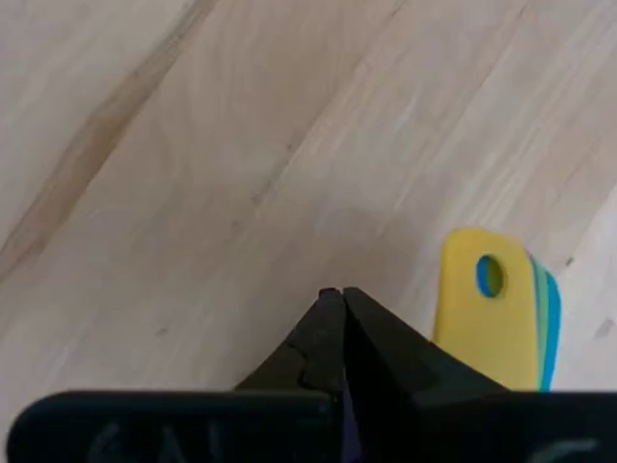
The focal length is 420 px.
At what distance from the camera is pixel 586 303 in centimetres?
20.8

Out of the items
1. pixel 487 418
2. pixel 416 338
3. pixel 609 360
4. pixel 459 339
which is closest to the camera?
pixel 487 418

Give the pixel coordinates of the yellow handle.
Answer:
(486,320)

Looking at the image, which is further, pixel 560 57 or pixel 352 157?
pixel 560 57

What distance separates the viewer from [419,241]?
167 millimetres

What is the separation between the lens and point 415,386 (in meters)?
0.06

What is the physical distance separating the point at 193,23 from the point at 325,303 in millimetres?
94

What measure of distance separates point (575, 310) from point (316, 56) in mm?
174

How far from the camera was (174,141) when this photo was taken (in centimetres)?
12.9

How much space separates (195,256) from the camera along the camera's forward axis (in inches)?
5.35

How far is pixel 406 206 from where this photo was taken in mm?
163

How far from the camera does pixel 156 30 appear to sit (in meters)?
0.12

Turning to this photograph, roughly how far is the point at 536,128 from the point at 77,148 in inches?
7.00

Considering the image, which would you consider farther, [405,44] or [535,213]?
[535,213]

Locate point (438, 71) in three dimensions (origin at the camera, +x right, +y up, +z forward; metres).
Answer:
(0.049, 0.061, 0.159)

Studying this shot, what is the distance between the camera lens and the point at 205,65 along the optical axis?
129 mm

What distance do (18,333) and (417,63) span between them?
16.1 centimetres

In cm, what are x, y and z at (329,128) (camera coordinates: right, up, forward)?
(0.7, 3.6, 14.6)
